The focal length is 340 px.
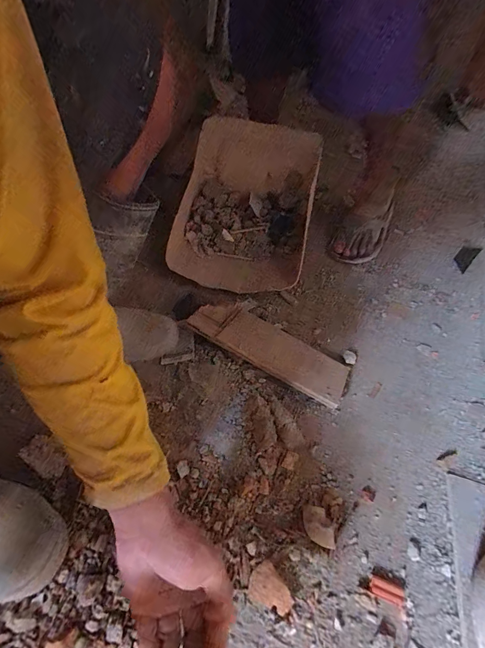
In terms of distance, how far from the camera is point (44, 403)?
281 mm

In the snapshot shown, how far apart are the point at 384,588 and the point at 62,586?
1.218 feet

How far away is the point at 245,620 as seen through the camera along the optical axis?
1.254ft

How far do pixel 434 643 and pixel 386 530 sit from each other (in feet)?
0.358

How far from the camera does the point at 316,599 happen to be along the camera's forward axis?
0.399 metres

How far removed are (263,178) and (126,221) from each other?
20.07 inches

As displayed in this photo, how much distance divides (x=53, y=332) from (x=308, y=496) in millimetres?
388

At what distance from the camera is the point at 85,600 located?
37.0 cm

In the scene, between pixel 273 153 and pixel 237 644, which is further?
pixel 273 153

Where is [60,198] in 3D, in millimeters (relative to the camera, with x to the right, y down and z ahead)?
(-123, -85, 224)

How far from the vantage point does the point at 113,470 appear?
0.286 metres

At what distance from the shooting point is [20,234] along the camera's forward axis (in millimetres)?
218

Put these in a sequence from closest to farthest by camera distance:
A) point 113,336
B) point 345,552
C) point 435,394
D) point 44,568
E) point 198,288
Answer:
point 113,336
point 44,568
point 345,552
point 435,394
point 198,288

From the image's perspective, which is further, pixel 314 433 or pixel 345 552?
pixel 314 433

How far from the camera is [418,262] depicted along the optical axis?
81.6 centimetres

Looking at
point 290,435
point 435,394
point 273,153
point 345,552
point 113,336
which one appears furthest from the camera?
point 273,153

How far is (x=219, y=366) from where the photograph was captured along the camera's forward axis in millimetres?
569

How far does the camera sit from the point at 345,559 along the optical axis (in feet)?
1.401

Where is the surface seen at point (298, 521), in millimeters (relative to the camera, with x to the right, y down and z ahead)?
(73, 257, 444)

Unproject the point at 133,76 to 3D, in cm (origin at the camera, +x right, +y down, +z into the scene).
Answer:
(-10.7, -24.3, 32.6)

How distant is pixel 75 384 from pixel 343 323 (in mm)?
531

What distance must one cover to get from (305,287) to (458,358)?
0.319m

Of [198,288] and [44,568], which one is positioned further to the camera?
[198,288]
